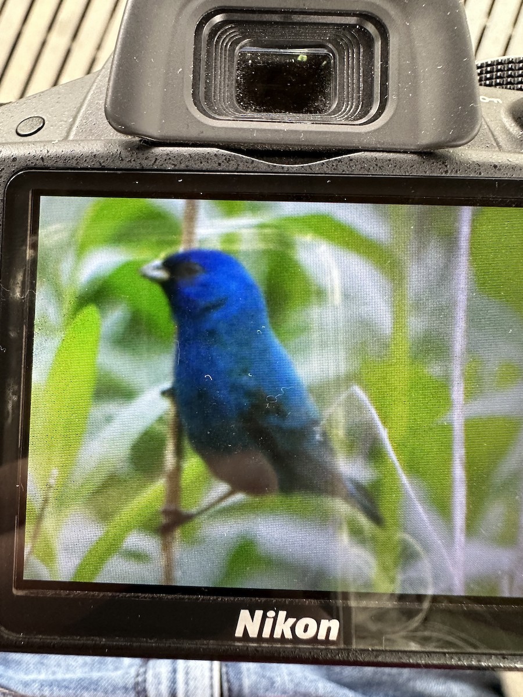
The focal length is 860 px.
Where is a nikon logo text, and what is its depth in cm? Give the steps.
Location: (285, 627)
Endpoints: (237, 624), (339, 631)
Apparent size = sqrt((339 - 237)^2 + (631 - 624)^2) = 102 px
Physical size: about 1.1 cm
Distance from the camera = focal length * physical size / apparent size = 860 * 1.1 / 102 = 9.3 cm
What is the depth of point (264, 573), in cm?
9.6
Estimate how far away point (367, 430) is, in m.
0.096
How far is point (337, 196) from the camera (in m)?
0.098
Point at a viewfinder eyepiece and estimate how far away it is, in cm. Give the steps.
Location: (290, 67)
Endpoints: (194, 64), (387, 71)
Apparent size = sqrt((387 - 194)^2 + (71 - 64)^2) = 193 px
Physical size: about 2.3 cm
Distance from the camera = focal length * physical size / apparent size = 860 * 2.3 / 193 = 10.2 cm
